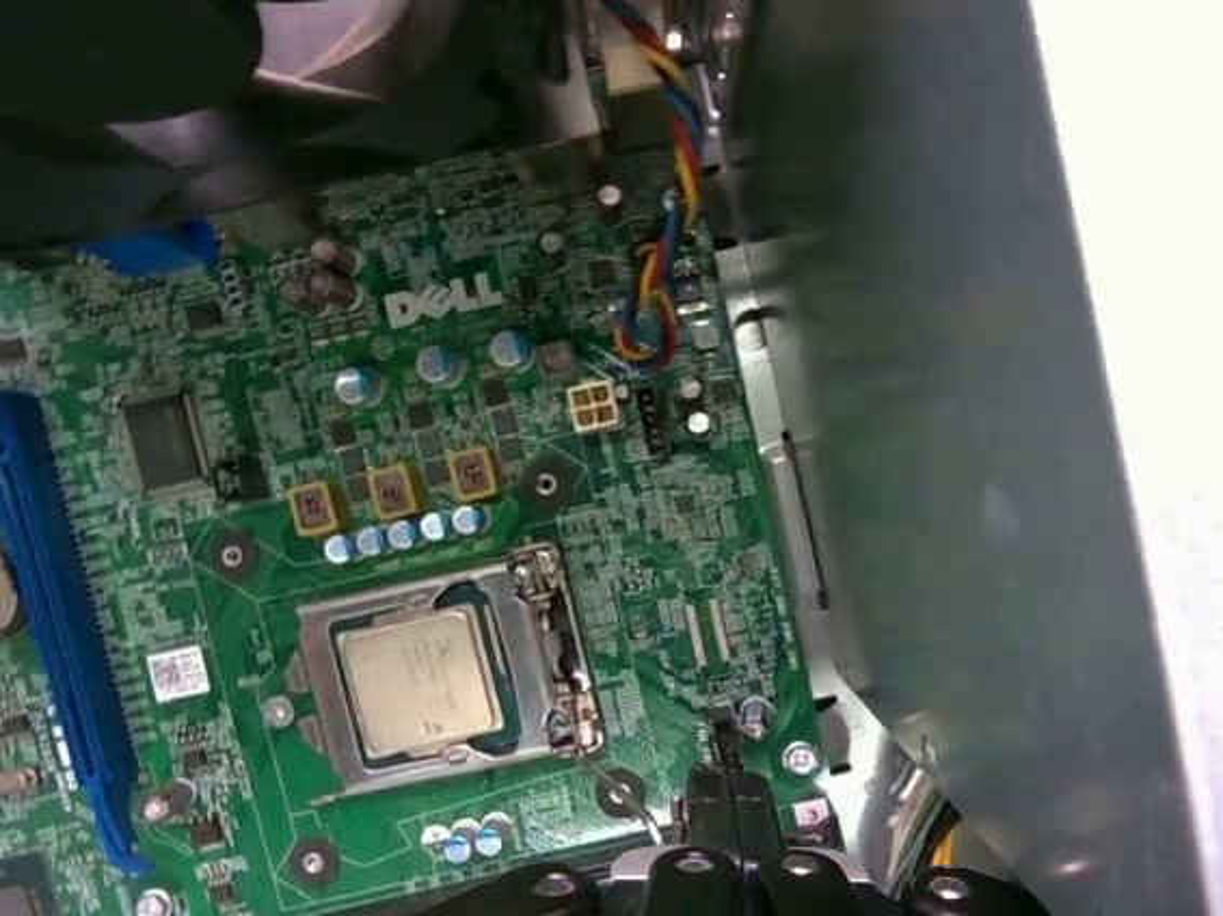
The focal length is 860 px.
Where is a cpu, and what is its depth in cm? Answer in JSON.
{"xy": [426, 683], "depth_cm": 19.7}
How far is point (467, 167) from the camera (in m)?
0.196
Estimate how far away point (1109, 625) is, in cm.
6.7
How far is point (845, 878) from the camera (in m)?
0.112
